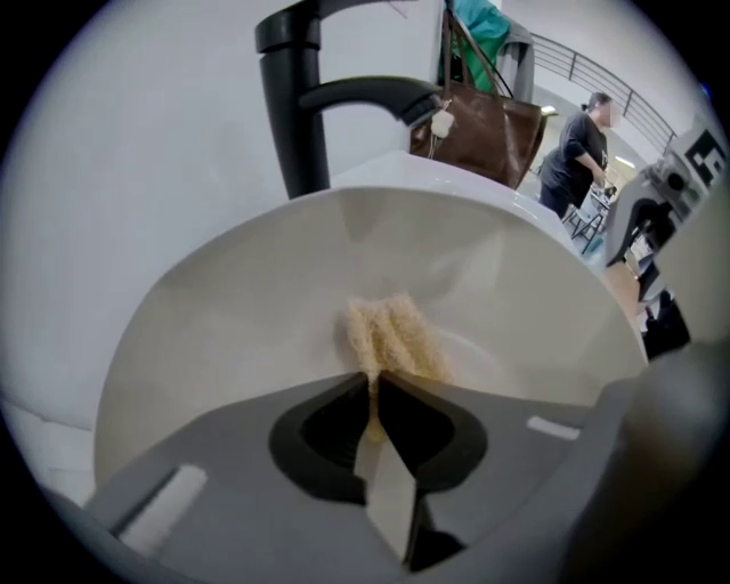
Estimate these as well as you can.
Question: Could you estimate how far the yellow sponge at (392, 335) is from the camera, in millimetres?
Answer: The range from the camera to the yellow sponge at (392, 335) is 115 mm.

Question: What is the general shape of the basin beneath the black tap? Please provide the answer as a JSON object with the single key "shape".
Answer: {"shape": "round"}

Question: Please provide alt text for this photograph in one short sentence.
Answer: A gripper holds a fibrous tan pad inside a pale sink, with a brown bag and a person in the background.

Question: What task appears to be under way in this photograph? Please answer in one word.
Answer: Cleaning

